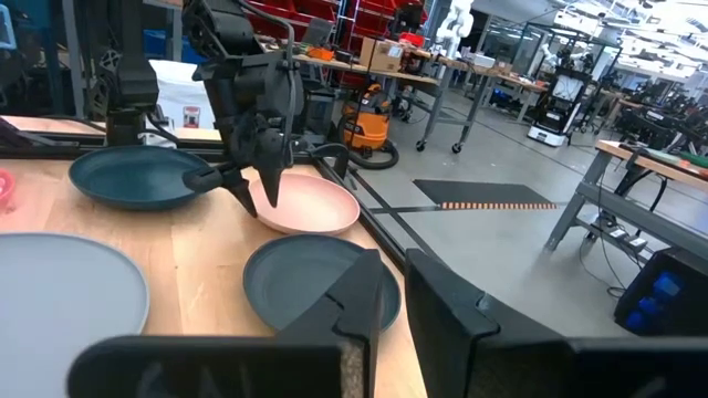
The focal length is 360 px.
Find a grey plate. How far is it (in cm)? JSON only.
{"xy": [74, 296], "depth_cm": 35.2}
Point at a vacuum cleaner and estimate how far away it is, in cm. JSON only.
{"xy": [367, 108], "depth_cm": 315.6}
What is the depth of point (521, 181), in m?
3.662
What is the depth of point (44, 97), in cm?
224.8
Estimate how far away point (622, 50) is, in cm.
491.8
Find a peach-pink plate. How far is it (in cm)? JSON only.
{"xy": [318, 206], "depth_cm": 63.3}
